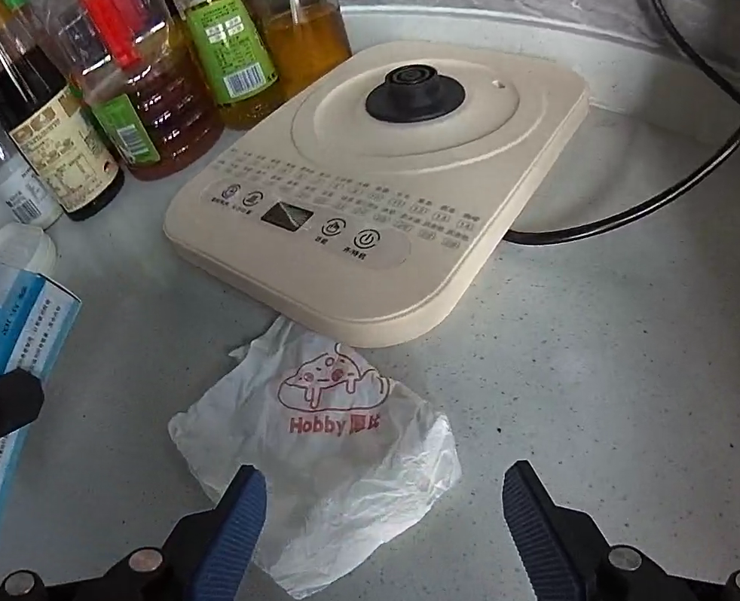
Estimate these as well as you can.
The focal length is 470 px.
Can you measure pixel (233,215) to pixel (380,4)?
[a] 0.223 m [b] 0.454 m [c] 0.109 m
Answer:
[a]
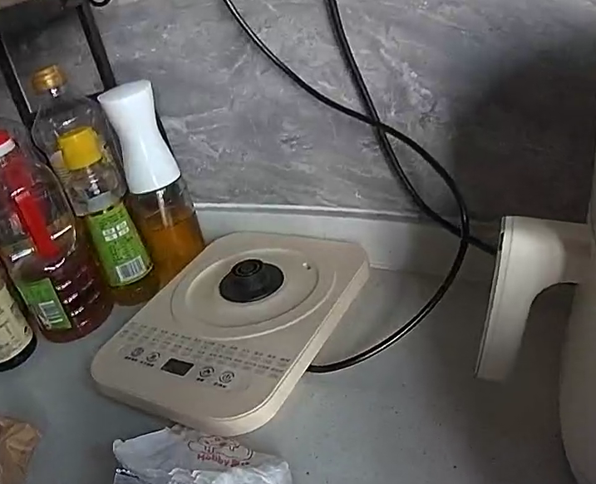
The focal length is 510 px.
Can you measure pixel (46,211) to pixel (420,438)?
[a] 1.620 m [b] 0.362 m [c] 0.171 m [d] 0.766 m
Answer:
[b]
